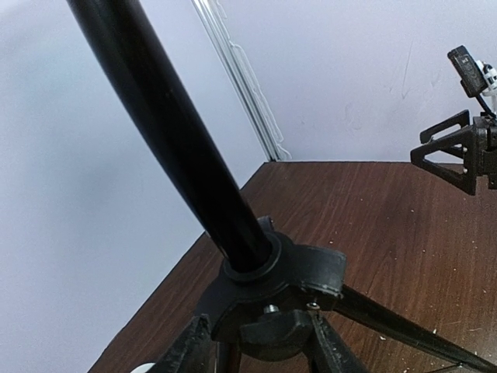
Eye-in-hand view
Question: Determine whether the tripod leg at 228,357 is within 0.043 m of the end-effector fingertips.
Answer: Yes.

